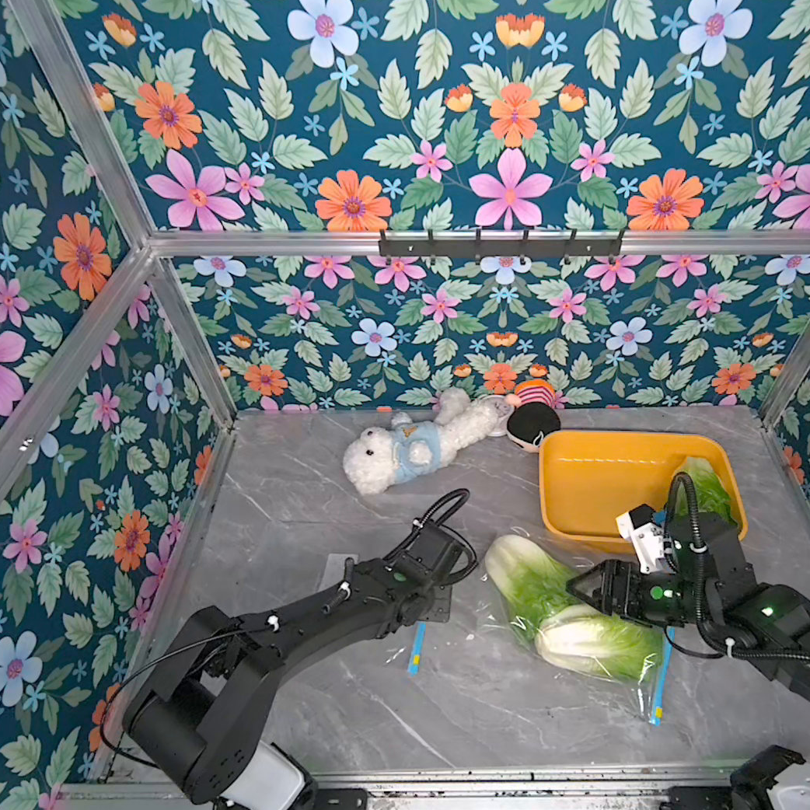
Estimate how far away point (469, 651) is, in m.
0.904
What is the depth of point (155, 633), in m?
0.974
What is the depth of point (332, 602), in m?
0.552
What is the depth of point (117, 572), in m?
0.914
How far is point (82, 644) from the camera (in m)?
0.830
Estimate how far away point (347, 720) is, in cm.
83.6
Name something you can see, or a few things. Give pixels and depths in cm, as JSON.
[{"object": "black striped plush toy", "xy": [533, 413], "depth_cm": 113.4}, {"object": "white plush bunny blue shirt", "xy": [375, 459], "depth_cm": 104.0}]
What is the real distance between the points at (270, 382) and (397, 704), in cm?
71.1
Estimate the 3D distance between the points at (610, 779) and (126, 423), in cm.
92.9
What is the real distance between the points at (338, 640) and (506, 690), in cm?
39.1
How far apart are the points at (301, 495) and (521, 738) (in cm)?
59.0
